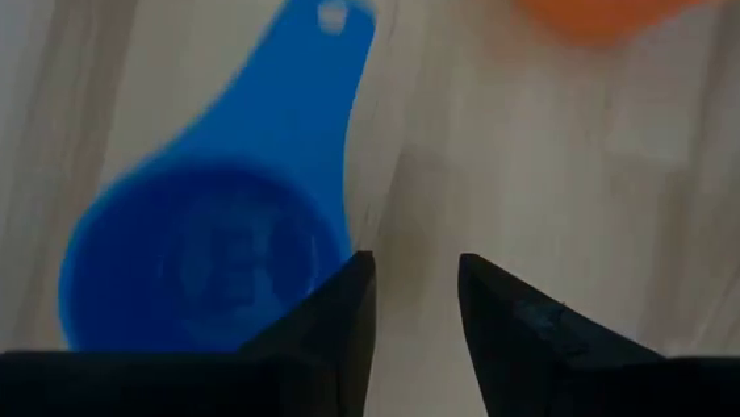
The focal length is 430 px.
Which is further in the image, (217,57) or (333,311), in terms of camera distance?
(217,57)

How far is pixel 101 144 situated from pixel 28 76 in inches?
1.35

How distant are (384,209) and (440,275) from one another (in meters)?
0.036

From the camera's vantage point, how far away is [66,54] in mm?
158

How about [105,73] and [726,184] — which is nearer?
[105,73]

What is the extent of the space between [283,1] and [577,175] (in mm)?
142

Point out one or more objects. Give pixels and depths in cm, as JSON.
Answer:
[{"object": "small blue cup", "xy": [207, 258], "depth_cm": 15.3}]

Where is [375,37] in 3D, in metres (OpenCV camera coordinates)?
(0.002, -0.069, 0.170)

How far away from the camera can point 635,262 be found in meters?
0.185

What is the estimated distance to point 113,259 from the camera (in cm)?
13.0

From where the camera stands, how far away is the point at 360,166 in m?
0.171

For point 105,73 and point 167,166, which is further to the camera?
point 105,73

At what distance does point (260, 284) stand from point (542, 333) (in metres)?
0.113

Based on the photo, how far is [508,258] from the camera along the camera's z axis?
17.8cm

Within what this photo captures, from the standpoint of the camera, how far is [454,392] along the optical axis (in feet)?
0.579

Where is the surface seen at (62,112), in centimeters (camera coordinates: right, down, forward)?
(-11.2, -3.5, 15.8)

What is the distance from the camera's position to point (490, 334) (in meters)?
0.084

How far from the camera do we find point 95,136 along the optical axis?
159mm
